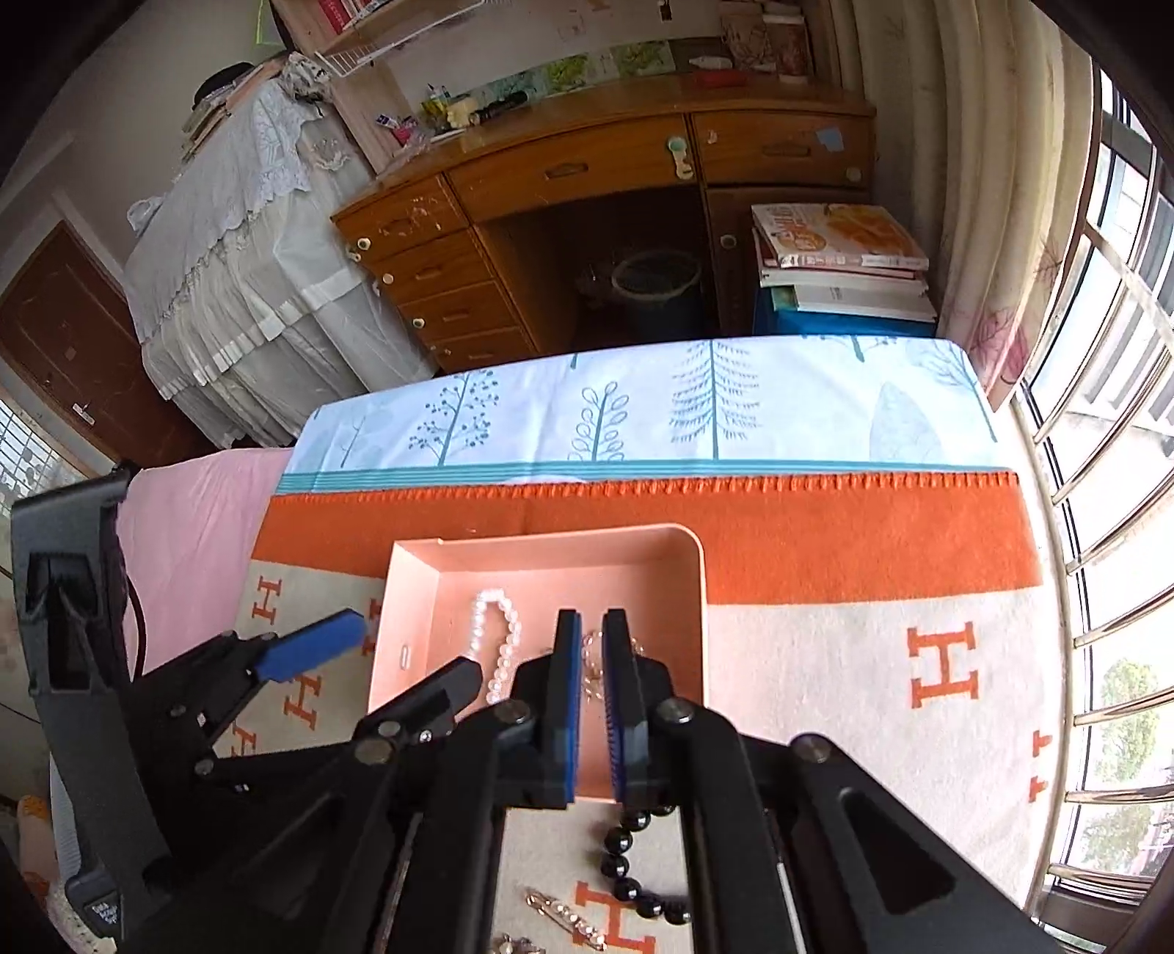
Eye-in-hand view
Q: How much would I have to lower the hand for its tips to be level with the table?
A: I'd estimate 11.2 cm.
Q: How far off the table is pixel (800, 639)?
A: It's 0.0 cm up.
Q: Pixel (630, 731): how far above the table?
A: It's 15.5 cm up.
